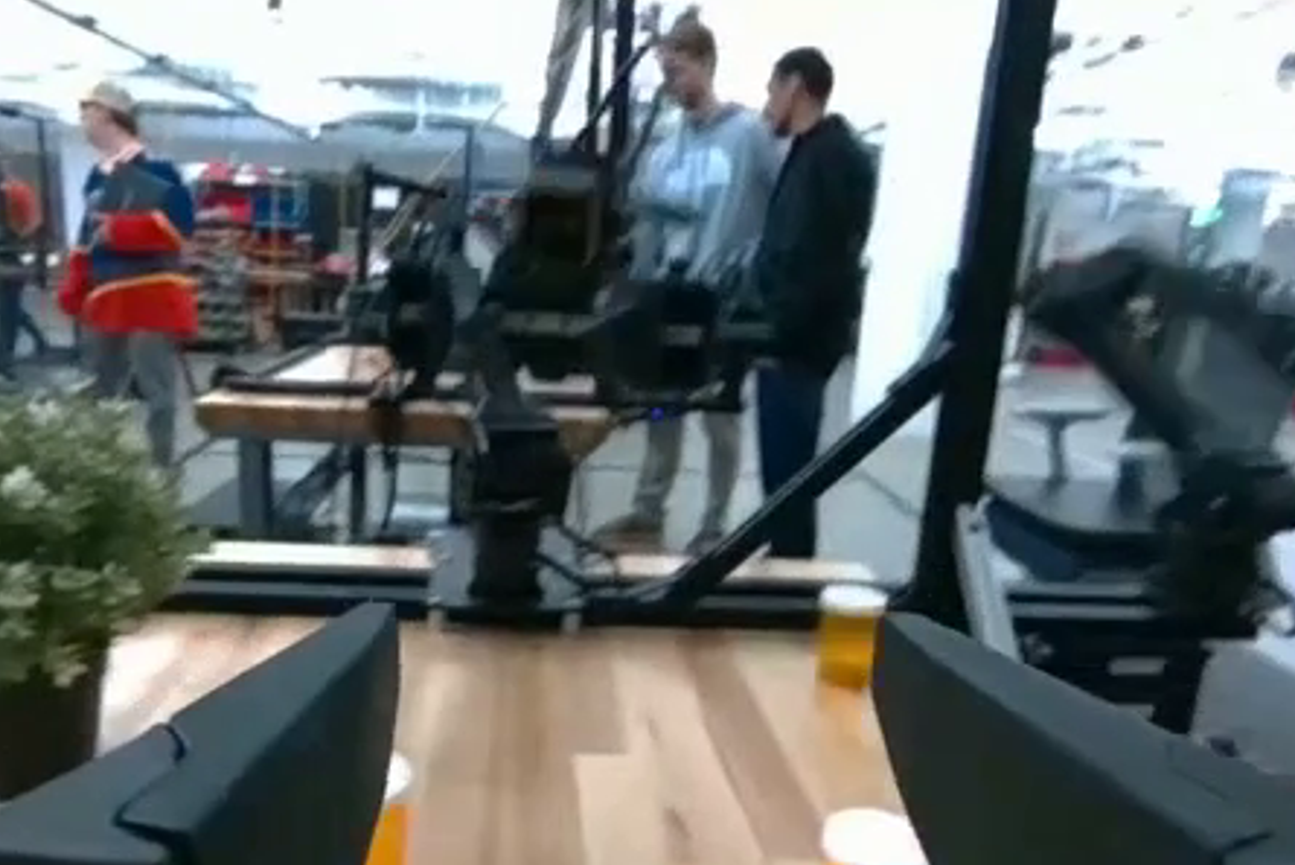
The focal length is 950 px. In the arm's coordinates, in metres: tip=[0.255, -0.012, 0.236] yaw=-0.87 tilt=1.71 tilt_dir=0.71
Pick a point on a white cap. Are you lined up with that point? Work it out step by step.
White cap: pixel (871, 843)
Going straight down, the gripper lands: below the image
Gap right in the image: about 0.120 m
Gap up in the image: about 0.242 m
Image right, in the arm's axes = (cos(yaw), sin(yaw)) = (cos(-0.87), sin(-0.87)) = (0.645, -0.764)
Image up, in the arm's axes = (-sin(yaw), cos(yaw)) = (0.764, 0.645)
Move = gap right * image right + gap up * image up = 0.120 * (0.645, -0.764) + 0.242 * (0.764, 0.645) = (0.262, 0.064) m
Target = tip + move = (0.255, -0.012) + (0.262, 0.064) = (0.517, 0.052) m
Distance to move = sqrt(0.262^2 + 0.064^2) = 0.270 m
Lined up (within 0.02 m)? 0.270 >= 0.02, so no
